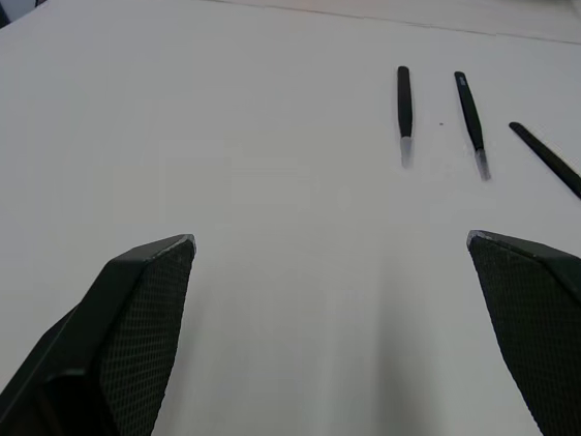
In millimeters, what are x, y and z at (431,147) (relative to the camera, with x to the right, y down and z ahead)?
(85, -42, 244)

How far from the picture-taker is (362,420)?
5.48 inches

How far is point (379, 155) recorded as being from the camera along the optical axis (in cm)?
23.6

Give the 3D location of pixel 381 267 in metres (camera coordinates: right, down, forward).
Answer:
(0.041, 0.022, 0.182)

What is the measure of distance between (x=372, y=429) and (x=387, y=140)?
0.537 ft

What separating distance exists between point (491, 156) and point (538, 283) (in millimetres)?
186

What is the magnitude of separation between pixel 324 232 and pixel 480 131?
131 mm

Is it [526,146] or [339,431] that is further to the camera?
[526,146]

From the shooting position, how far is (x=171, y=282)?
0.290 feet

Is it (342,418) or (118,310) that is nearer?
(118,310)

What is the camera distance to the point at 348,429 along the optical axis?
137mm

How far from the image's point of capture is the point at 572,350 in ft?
0.213

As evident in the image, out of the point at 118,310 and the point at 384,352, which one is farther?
the point at 384,352

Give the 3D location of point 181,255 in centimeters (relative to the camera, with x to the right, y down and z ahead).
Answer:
(-2.5, 0.9, 9.6)

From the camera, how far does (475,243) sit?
10.1 cm

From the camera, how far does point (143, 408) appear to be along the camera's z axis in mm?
71

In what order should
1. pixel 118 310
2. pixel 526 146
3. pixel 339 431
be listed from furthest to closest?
pixel 526 146 > pixel 339 431 > pixel 118 310

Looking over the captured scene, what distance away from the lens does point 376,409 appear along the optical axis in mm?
142

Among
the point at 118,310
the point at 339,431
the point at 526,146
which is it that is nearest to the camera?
the point at 118,310

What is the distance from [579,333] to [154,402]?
74 millimetres

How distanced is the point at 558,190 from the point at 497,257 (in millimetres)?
167

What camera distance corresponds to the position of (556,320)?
6.9 cm

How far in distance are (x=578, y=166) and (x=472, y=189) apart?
71mm
